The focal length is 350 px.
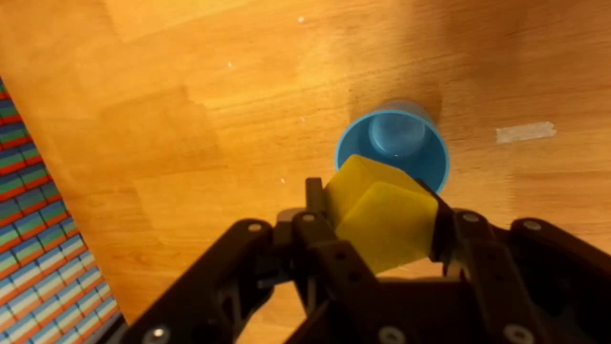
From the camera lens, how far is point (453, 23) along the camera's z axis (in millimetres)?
283

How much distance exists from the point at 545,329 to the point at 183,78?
15.42 inches

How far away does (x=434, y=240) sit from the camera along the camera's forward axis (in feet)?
0.451

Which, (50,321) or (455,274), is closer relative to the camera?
(455,274)

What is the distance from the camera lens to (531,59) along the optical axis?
10.79 inches

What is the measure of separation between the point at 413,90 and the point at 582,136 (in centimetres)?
13.7

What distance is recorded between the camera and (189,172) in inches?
17.20

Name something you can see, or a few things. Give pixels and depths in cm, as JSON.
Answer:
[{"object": "cup", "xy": [399, 136], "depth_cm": 32.0}]

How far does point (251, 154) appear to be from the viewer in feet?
1.301

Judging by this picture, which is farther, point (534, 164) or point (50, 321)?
point (50, 321)

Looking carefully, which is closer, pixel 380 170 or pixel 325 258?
pixel 325 258

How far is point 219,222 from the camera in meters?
0.453

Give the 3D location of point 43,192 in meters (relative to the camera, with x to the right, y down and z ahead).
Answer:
(-0.416, 0.030, 0.553)

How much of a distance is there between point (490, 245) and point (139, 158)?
449 mm

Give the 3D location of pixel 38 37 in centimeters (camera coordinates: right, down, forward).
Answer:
(-33.4, -17.0, 43.6)

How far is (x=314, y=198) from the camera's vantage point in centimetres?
14.4

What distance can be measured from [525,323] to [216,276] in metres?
0.072

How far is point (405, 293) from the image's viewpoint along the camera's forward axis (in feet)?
0.301
